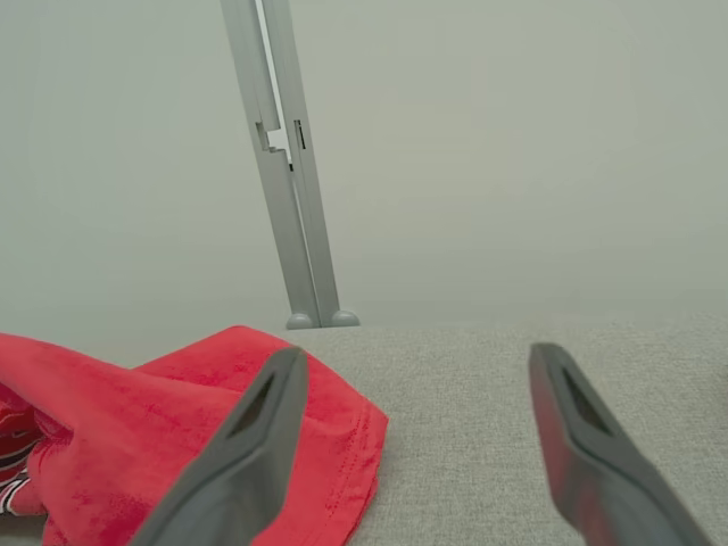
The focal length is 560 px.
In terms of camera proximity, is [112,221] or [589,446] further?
[112,221]

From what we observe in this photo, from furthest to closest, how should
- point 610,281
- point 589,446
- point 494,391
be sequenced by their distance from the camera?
point 610,281 → point 494,391 → point 589,446

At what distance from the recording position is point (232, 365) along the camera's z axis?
337 mm

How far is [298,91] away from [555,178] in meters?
0.33

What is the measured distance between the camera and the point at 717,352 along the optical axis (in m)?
0.36

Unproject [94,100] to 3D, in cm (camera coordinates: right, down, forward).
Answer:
(-33.9, -21.7, 74.2)

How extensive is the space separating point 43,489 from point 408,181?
56.0 cm

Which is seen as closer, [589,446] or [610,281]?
[589,446]

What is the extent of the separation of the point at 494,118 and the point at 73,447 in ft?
1.90

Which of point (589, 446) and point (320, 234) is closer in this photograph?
point (589, 446)

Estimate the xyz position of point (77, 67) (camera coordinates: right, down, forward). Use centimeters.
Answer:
(-35.4, -25.4, 73.0)

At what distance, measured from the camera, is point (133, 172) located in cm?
77.2

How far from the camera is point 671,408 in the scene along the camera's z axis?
1.006 feet

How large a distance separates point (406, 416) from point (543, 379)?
0.24 metres

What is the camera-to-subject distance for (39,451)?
0.26 metres

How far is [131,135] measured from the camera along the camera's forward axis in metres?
0.75

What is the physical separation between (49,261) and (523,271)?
681 millimetres

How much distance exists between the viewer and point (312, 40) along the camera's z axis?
2.215ft

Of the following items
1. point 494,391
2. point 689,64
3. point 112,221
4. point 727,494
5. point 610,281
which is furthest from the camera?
point 112,221

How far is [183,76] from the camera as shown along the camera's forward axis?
2.341 ft

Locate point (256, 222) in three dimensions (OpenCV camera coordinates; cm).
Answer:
(-14.3, -6.7, 77.2)

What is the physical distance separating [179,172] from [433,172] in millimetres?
334

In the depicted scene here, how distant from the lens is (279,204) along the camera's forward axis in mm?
759
